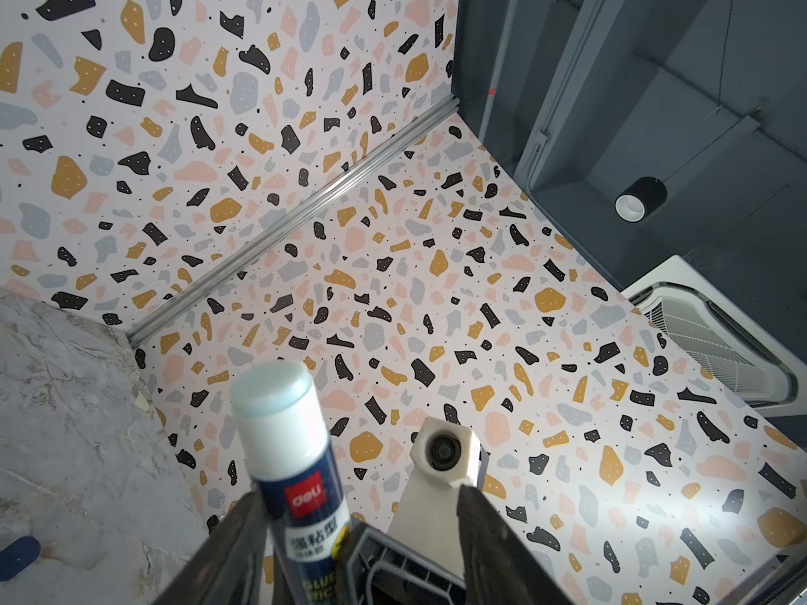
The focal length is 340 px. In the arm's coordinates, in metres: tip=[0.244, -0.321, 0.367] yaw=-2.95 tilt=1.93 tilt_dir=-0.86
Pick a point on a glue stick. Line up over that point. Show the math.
Glue stick: pixel (289, 459)
Going straight down, the gripper lands: below the picture
Error right in the picture ≈ -0.024 m
Error up in the picture ≈ -0.002 m
Picture right, in the arm's axes = (cos(yaw), sin(yaw)) = (cos(-2.95), sin(-2.95)) = (-0.982, -0.190)
Picture up, in the arm's axes = (-sin(yaw), cos(yaw)) = (0.190, -0.982)
Move = error right * picture right + error up * picture up = -0.024 * (-0.982, -0.190) + (-0.002) * (0.190, -0.982) = (0.023, 0.007) m
Target = tip + move = (0.244, -0.321) + (0.023, 0.007) = (0.267, -0.314) m
Distance to move = sqrt(0.023^2 + 0.007^2) = 0.024 m
Lined up to begin with (within 0.02 m)? 0.024 >= 0.02, so no
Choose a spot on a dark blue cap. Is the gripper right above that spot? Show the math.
Dark blue cap: pixel (15, 558)
Going straight down, the gripper lands: below the picture
Error right in the picture ≈ -0.100 m
Error up in the picture ≈ 0.251 m
Picture right, in the arm's axes = (cos(yaw), sin(yaw)) = (cos(-2.95), sin(-2.95)) = (-0.982, -0.190)
Picture up, in the arm's axes = (-sin(yaw), cos(yaw)) = (0.190, -0.982)
Move = error right * picture right + error up * picture up = -0.100 * (-0.982, -0.190) + 0.251 * (0.190, -0.982) = (0.146, -0.227) m
Target = tip + move = (0.244, -0.321) + (0.146, -0.227) = (0.390, -0.548) m
Distance to move = sqrt(0.146^2 + (-0.227)^2) = 0.270 m
Lined up (within 0.02 m)? 0.270 >= 0.02, so no
